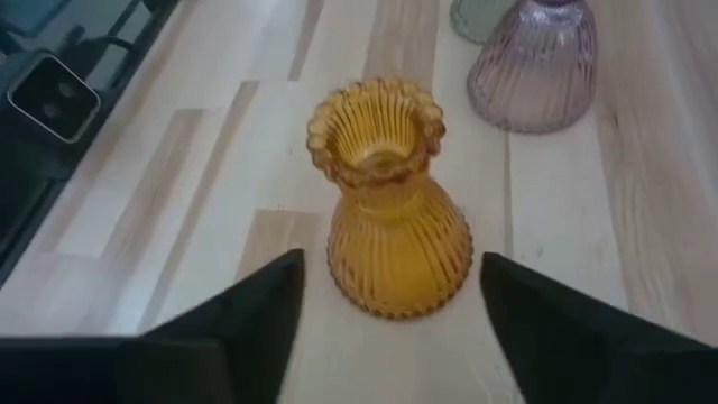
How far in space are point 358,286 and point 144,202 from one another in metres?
0.150

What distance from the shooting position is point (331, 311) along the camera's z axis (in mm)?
170

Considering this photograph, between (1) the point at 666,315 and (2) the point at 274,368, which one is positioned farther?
(1) the point at 666,315

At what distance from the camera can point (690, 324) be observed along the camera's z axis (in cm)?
14.3

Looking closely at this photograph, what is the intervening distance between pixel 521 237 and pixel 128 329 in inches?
7.81

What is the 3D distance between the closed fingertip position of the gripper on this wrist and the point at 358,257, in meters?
0.039

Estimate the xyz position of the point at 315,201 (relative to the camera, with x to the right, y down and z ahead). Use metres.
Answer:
(-0.024, -0.002, 0.201)

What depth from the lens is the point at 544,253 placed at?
166 millimetres

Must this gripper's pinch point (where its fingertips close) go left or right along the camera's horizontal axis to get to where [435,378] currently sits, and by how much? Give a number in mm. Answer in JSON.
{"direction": "right", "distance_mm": 21}

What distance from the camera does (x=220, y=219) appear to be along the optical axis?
0.674 ft

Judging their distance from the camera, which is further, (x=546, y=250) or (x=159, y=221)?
(x=159, y=221)

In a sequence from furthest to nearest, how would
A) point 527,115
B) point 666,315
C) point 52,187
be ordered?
point 52,187 → point 527,115 → point 666,315

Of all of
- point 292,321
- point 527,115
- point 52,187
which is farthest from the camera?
point 52,187

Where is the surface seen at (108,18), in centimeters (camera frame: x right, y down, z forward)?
(-21.7, -16.0, 31.2)

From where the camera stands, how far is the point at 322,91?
0.240 metres

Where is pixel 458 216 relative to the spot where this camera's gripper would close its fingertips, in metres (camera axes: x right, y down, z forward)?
(0.034, -0.013, 0.056)

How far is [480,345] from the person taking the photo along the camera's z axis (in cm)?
15.2

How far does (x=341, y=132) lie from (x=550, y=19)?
0.125 meters

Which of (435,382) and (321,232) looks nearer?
(435,382)

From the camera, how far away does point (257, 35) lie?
28.3cm

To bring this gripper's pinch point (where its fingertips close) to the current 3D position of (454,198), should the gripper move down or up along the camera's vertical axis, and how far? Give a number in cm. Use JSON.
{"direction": "up", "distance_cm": 2.2}

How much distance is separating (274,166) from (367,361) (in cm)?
12.1

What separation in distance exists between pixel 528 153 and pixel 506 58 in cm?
5.0

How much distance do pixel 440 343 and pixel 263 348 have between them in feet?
0.335

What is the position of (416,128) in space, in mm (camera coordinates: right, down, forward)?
(16, -21, 104)

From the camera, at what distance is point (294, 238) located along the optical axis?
0.629 ft

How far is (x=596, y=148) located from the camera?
187mm
